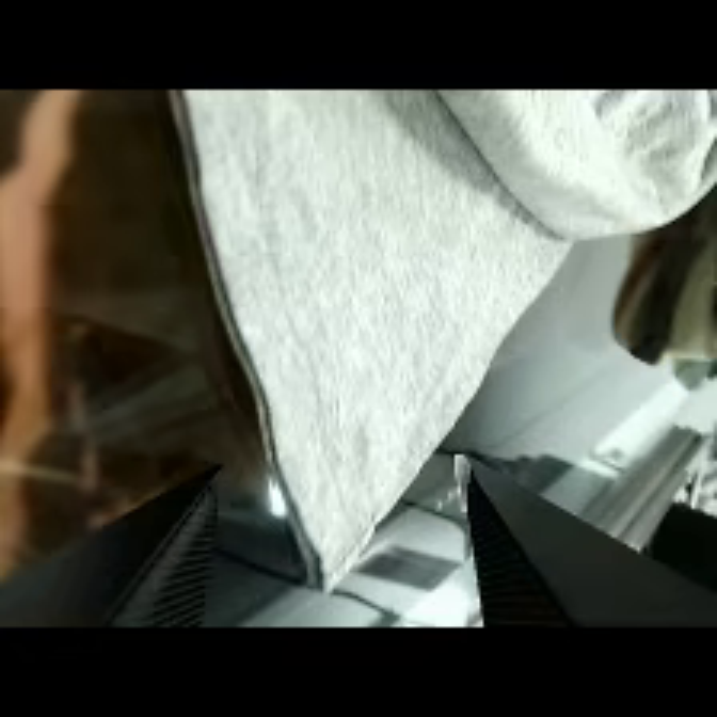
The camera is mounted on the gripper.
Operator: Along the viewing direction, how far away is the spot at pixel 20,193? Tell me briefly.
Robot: Approximately 10.3 centimetres.
